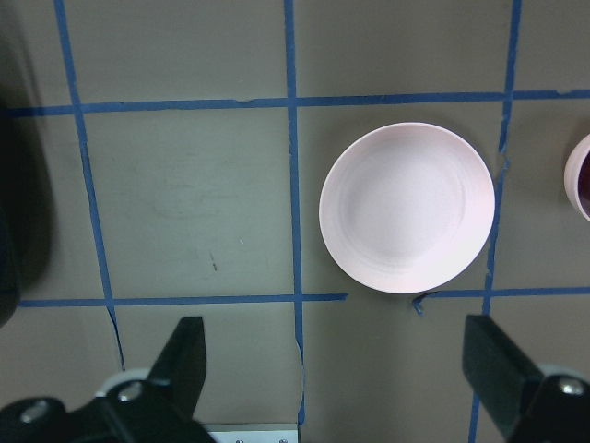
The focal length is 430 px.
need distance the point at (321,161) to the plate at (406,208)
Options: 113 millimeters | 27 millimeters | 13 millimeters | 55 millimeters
113 millimeters
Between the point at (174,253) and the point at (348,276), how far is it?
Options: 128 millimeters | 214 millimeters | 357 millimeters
214 millimeters
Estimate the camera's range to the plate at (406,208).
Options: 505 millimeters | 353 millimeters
505 millimeters
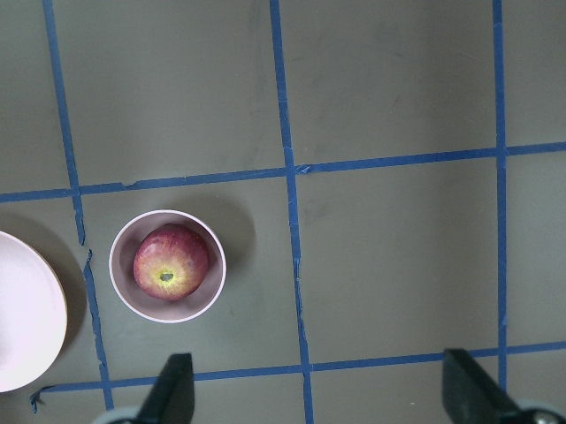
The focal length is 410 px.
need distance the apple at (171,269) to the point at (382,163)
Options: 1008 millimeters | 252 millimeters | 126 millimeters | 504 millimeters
252 millimeters
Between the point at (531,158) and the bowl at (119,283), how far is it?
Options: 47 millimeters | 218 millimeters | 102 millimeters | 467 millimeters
467 millimeters
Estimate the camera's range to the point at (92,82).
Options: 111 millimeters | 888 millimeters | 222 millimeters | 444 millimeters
444 millimeters
